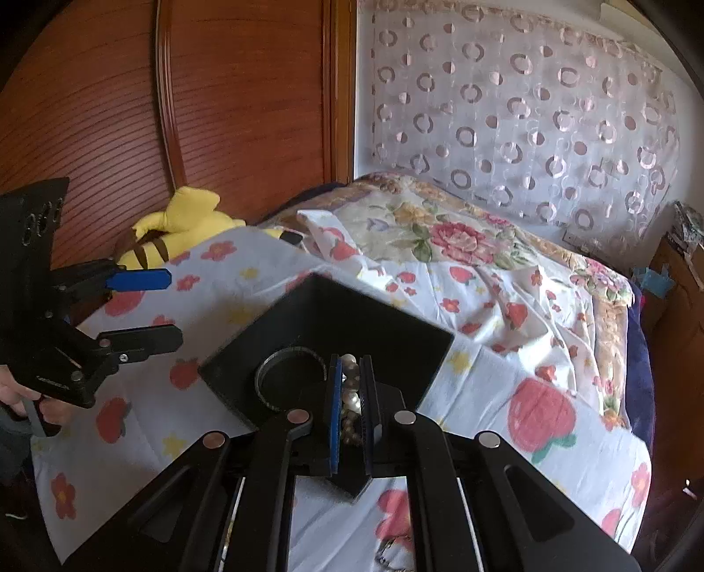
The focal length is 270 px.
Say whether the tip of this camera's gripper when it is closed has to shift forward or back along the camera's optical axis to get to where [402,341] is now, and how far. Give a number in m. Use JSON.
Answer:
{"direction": "forward", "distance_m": 0.070}

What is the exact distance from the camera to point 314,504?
0.14 m

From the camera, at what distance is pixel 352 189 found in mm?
1118

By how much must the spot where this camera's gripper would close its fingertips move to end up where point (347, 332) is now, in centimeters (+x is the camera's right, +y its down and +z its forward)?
(-0.4, -0.6, 9.9)

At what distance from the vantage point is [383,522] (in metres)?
0.13

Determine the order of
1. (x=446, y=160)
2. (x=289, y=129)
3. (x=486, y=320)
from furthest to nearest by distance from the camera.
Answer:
(x=446, y=160), (x=289, y=129), (x=486, y=320)

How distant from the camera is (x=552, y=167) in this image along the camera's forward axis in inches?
47.96

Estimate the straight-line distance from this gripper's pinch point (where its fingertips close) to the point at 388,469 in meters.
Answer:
0.07

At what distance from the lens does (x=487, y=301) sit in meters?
0.66

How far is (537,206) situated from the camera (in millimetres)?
1433

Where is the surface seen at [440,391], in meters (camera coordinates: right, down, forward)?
(0.074, 0.079, 0.206)

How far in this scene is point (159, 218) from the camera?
1.698 ft

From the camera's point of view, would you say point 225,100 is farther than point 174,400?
Yes

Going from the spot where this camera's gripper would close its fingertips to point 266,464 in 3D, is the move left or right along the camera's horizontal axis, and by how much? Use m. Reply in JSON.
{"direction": "left", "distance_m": 0.021}

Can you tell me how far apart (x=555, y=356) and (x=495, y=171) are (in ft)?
4.96

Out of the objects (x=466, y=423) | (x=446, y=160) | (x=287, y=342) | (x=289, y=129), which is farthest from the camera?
(x=446, y=160)

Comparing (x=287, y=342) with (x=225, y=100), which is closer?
(x=287, y=342)

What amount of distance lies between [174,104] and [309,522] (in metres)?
0.93

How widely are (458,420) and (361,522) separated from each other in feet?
0.35

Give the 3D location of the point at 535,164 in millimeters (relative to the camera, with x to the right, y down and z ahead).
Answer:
(1186, -847, 1287)

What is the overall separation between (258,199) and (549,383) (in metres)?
1.05

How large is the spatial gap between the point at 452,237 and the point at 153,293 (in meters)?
0.90

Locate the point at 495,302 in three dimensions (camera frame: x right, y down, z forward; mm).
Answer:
(382, 16, 645)

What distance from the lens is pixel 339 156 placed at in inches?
50.06

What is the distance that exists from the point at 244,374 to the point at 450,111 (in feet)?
6.41

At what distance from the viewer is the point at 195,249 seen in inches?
14.41

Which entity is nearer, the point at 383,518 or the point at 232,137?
the point at 383,518
